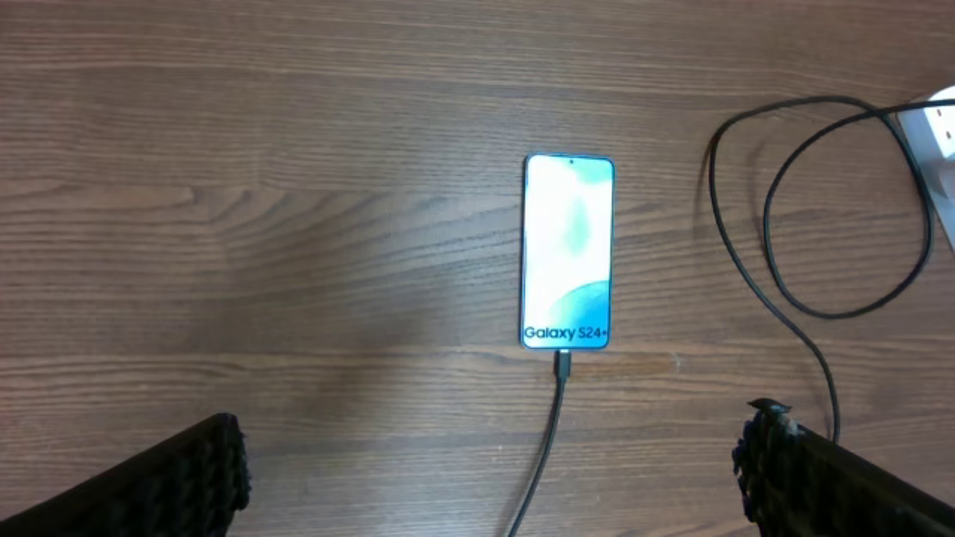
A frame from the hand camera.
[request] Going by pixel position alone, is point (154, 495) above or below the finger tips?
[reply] Below
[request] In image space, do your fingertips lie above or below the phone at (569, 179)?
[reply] Below
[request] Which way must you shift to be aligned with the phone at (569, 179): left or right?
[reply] Right
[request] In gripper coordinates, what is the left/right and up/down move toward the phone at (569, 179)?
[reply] 7.3 cm to the right, then 3.6 cm down
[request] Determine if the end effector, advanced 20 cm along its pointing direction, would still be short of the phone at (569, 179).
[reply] Yes
